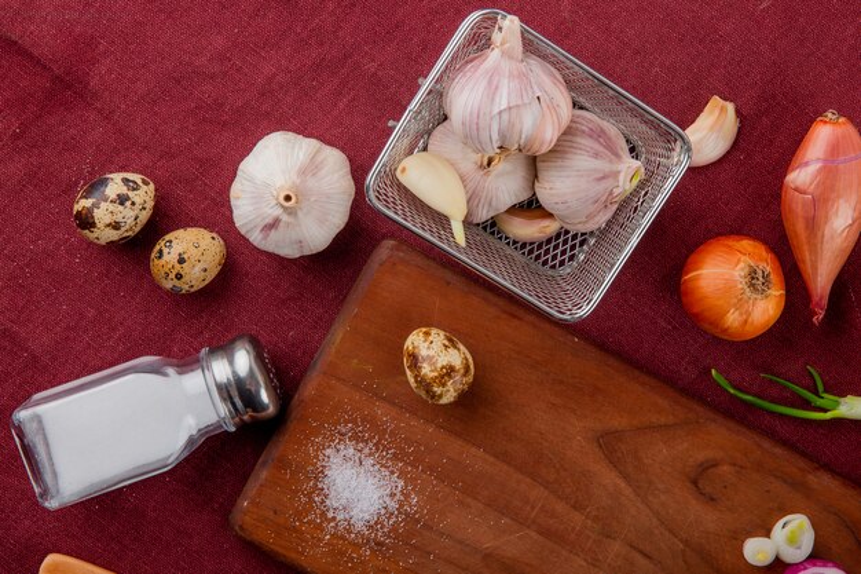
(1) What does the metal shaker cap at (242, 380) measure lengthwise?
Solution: About 32 mm.
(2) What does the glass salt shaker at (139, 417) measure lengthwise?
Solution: About 103 mm.
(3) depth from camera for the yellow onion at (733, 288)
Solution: About 522 mm.
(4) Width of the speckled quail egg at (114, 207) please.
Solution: About 27 mm.
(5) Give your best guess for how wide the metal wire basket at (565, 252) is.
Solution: About 105 mm.
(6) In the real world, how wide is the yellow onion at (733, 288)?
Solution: About 43 mm.
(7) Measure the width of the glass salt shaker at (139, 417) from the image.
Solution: About 45 mm.
